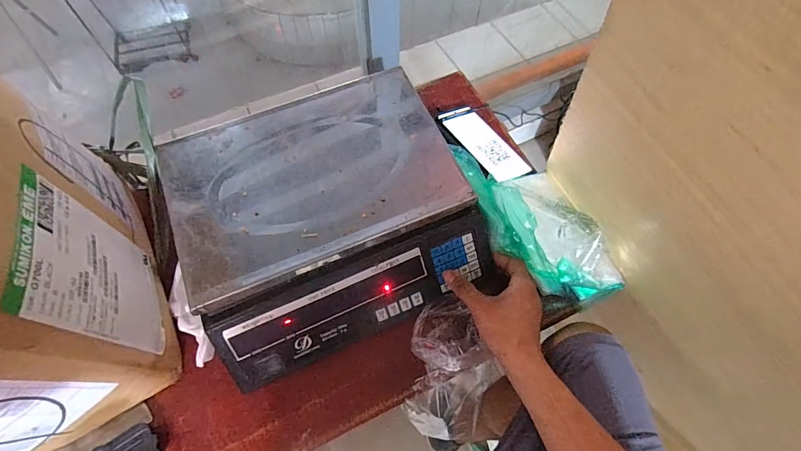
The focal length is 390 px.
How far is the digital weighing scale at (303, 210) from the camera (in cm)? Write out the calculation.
Edge pixels: (189, 314), (470, 186)
Real size: about 39.6 cm
Apparent size = sqrt((470 - 189)^2 + (314 - 186)^2) = 309 px
Distance = focal length * real size / apparent size = 390 * 39.6 / 309 = 50.0 cm
